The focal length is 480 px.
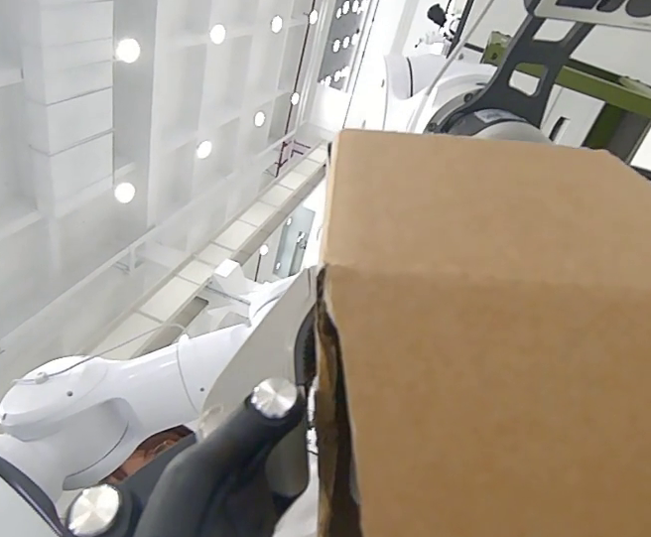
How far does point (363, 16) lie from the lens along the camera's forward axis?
5.889 m

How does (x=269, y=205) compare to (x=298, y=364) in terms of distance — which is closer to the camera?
(x=298, y=364)

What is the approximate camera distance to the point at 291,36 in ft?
20.438

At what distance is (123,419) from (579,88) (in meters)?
0.801

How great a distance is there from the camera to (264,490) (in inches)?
3.19

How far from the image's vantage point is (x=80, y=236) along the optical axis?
4.860 metres

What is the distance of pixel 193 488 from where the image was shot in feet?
0.234

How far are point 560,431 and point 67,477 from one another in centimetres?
59.1

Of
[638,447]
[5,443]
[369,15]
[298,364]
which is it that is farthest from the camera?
[369,15]

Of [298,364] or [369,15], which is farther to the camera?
[369,15]

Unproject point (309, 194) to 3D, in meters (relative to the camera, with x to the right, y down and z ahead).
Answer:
(-0.245, -1.075, 6.631)

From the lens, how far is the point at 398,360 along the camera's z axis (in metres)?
0.065

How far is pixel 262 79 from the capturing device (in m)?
6.186

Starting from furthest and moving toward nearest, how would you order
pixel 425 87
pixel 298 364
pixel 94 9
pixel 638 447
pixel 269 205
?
1. pixel 269 205
2. pixel 94 9
3. pixel 425 87
4. pixel 298 364
5. pixel 638 447

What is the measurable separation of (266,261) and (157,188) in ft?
5.693

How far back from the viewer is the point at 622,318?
0.067 m

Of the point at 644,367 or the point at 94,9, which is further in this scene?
the point at 94,9

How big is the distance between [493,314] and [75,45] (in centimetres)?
485.3

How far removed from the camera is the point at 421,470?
0.060 meters

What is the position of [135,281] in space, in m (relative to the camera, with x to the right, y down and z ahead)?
(-2.168, 0.120, 5.492)

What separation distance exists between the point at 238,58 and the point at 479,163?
20.471 feet

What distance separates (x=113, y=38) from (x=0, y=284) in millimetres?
2458

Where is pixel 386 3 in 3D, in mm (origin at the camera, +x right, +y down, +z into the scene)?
(720, -3235, 5556)
